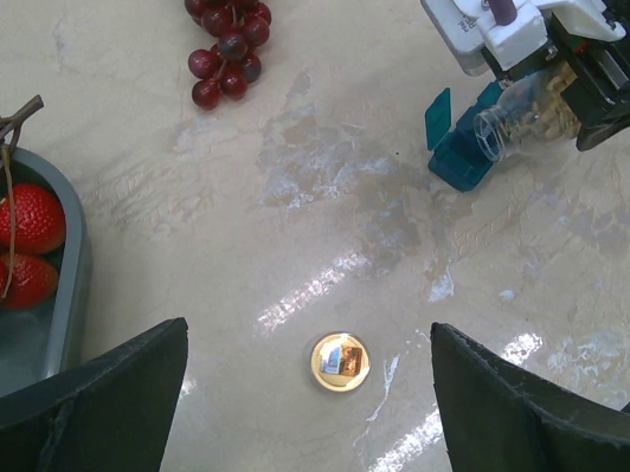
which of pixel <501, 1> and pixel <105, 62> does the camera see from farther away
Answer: That would be pixel <105, 62>.
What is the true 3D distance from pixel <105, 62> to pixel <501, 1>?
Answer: ~311 mm
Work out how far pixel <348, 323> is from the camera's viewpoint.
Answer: Roughly 310 mm.
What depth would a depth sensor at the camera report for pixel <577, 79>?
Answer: 209 mm.
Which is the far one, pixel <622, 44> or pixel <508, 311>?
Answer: Pixel <508, 311>, by depth.
